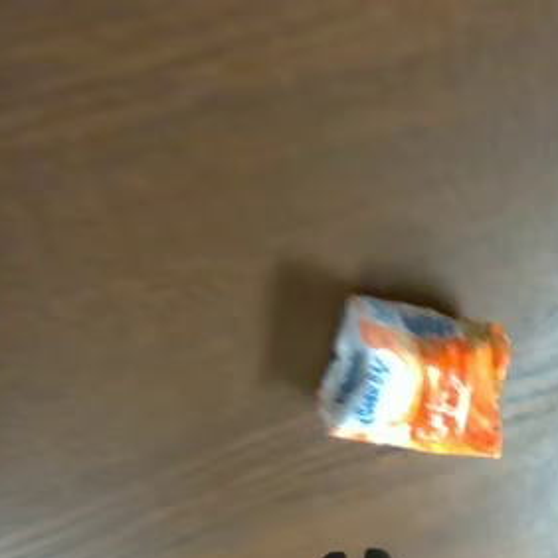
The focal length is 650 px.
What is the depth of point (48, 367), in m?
0.24
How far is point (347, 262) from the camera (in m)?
0.26
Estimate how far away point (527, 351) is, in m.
0.29
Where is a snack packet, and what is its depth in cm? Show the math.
Location: (414, 376)
Endpoints: (332, 363), (500, 390)
Size in pixels = √((500 - 332)² + (390 - 363)²) = 170 px
Real size ≈ 6.7 cm
Depth = focal length × real size / size in pixels = 650 × 6.7 / 170 = 25.6 cm
